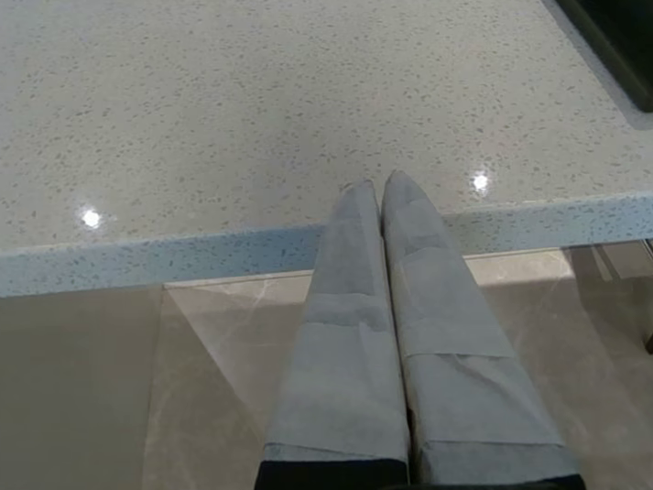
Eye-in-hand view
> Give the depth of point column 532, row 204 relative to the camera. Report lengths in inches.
12.6
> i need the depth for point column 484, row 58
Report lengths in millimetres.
407
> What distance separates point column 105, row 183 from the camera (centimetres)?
34.5
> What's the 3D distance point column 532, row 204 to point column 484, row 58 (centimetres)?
13.8
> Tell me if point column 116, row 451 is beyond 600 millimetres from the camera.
Yes.
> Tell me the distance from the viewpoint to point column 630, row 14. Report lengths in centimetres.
38.6
